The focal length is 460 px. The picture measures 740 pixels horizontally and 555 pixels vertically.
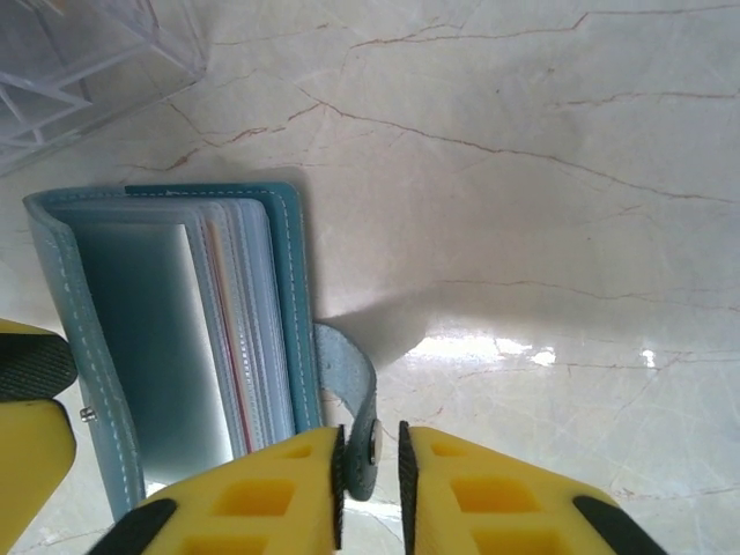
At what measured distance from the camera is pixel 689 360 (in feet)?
0.360

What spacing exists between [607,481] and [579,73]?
0.107 meters

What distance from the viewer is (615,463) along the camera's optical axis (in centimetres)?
12.4

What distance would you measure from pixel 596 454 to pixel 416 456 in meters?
0.077

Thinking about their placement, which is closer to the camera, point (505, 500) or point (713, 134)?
point (505, 500)

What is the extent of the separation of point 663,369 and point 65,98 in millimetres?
181

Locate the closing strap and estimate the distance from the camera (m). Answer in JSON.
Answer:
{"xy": [353, 393], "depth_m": 0.134}

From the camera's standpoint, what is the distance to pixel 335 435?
84 mm

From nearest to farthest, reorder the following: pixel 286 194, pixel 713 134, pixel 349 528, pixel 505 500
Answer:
pixel 505 500, pixel 713 134, pixel 286 194, pixel 349 528

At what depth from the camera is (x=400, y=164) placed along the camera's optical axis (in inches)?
4.49

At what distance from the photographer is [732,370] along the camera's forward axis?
0.354 feet

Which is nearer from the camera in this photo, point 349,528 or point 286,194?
point 286,194

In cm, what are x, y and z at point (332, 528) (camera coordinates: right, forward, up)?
(-0.5, 7.7, -4.2)

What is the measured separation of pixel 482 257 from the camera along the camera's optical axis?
116 millimetres

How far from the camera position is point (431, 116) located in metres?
0.109

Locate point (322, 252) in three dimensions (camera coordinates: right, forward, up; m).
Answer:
(-0.012, 0.128, 0.007)

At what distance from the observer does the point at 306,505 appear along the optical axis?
61 millimetres

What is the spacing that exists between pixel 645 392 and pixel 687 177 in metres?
0.054
